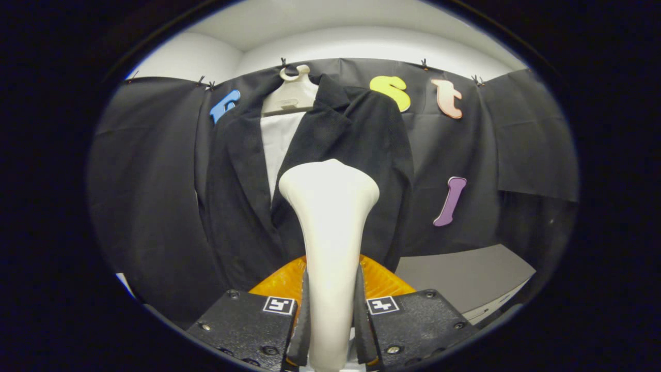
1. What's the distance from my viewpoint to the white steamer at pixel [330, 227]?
The camera sees the white steamer at pixel [330, 227] at a depth of 114 millimetres.
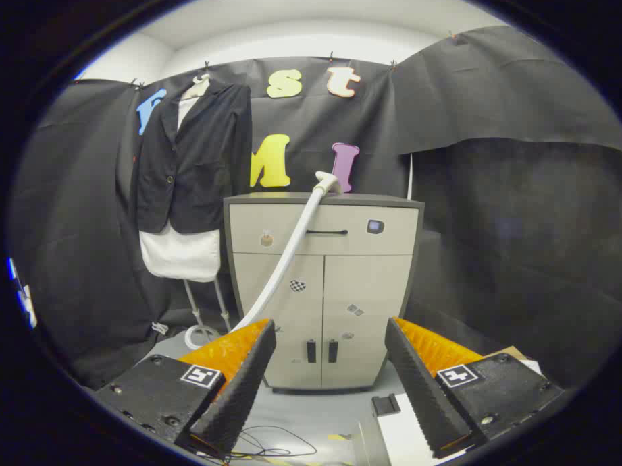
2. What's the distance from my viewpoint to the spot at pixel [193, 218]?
The camera sees the spot at pixel [193, 218] at a depth of 631 millimetres.
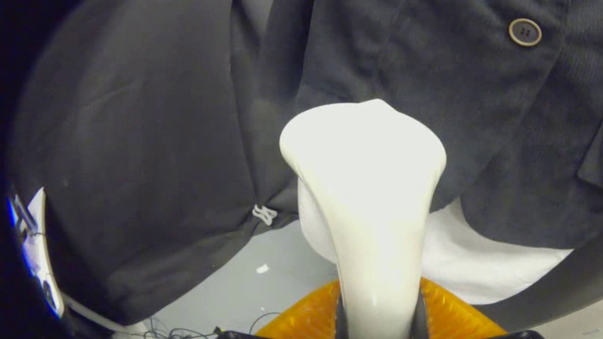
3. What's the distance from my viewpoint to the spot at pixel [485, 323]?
The camera sees the spot at pixel [485, 323] at a depth of 60 millimetres.
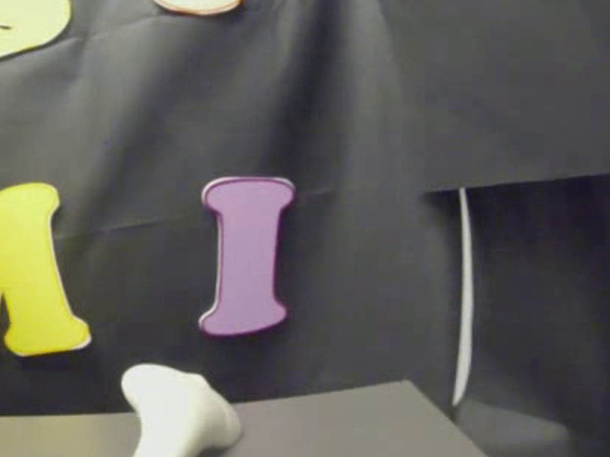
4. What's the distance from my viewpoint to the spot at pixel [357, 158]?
The camera sees the spot at pixel [357, 158] at a depth of 814 millimetres.
